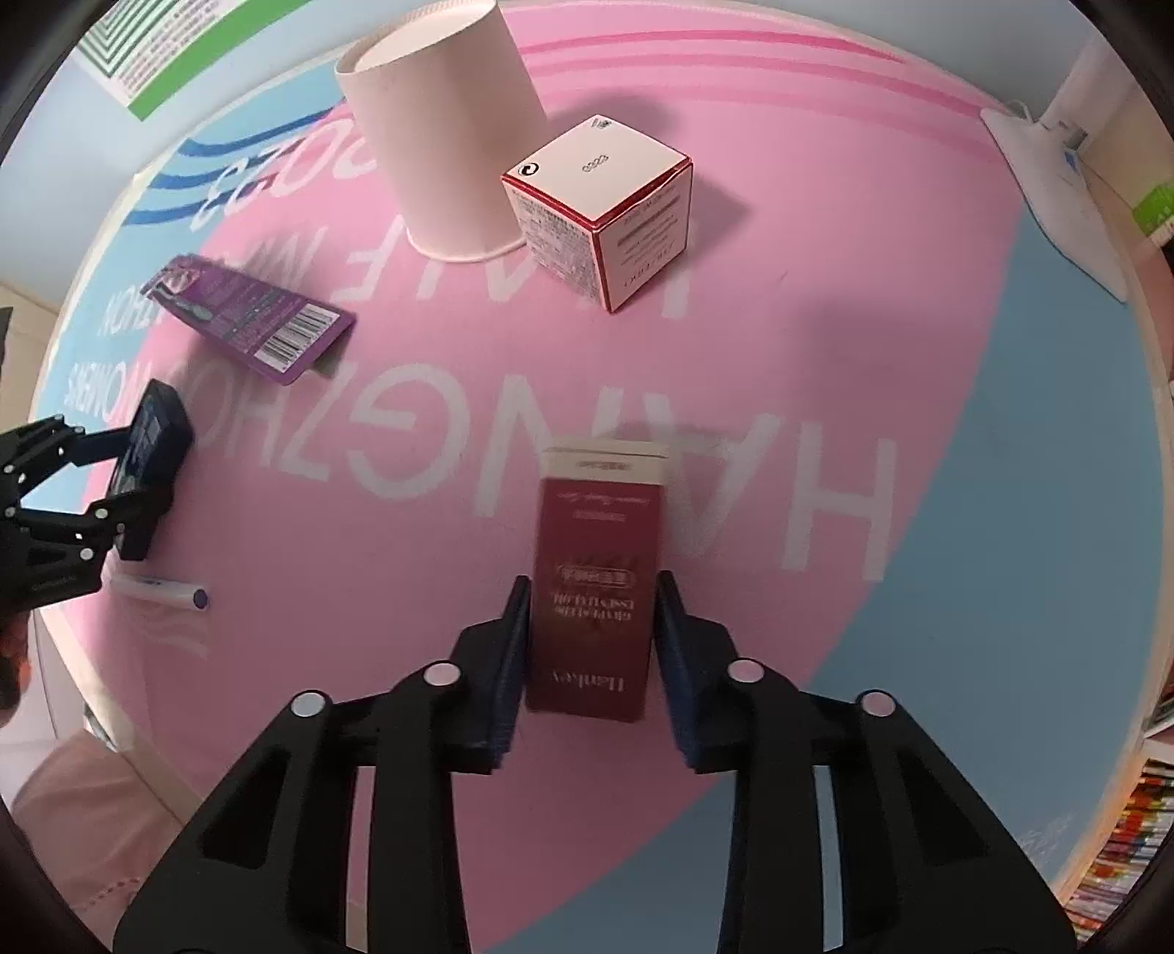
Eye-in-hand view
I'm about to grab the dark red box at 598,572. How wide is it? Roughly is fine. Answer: roughly 28mm
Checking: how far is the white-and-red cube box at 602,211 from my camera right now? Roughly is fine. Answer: roughly 97mm
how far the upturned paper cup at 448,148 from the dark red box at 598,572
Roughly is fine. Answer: roughly 127mm
